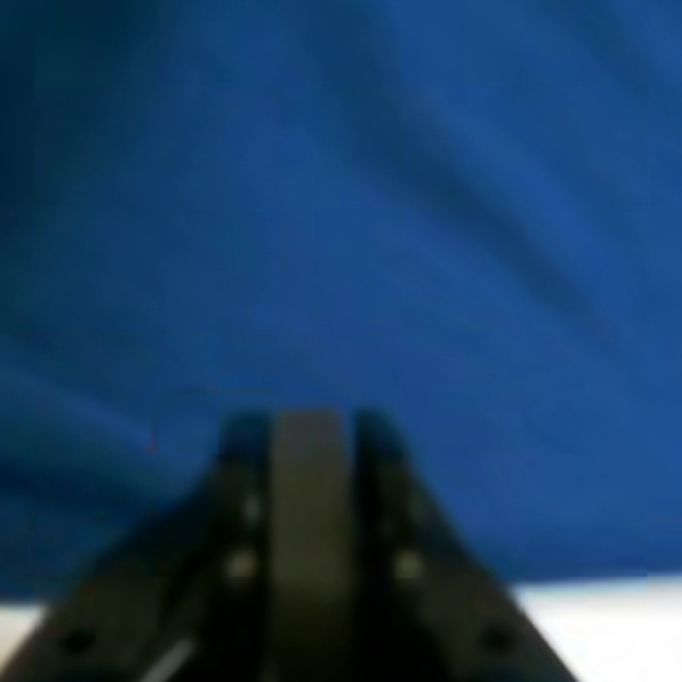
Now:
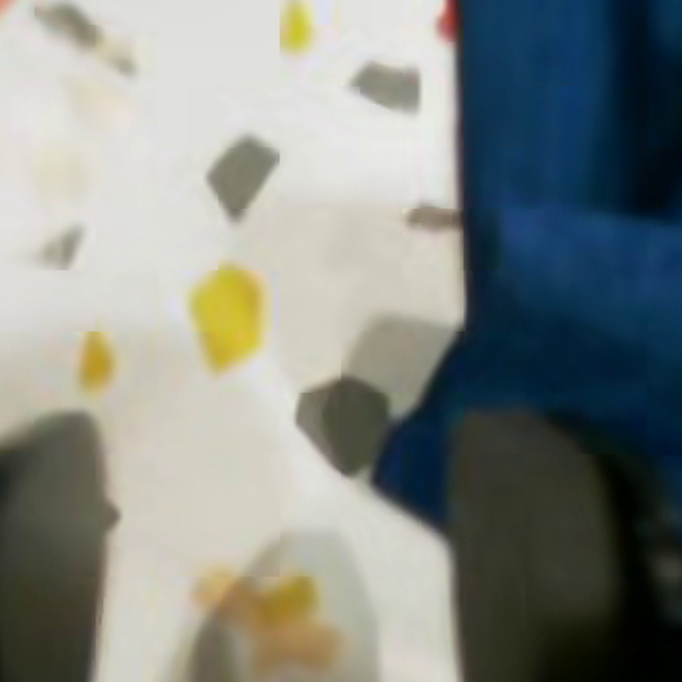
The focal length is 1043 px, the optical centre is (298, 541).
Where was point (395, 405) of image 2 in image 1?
out of view
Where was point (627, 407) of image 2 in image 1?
out of view
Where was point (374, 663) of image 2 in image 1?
out of view
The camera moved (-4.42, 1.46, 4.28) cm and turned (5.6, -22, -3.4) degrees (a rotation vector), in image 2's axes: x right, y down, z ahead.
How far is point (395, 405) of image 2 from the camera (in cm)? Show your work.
In image 1: out of view, so can't triangulate
Estimated depth ~ 15.4 cm
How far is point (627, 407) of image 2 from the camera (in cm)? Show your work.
In image 1: out of view, so can't triangulate
Estimated depth ~ 15.4 cm
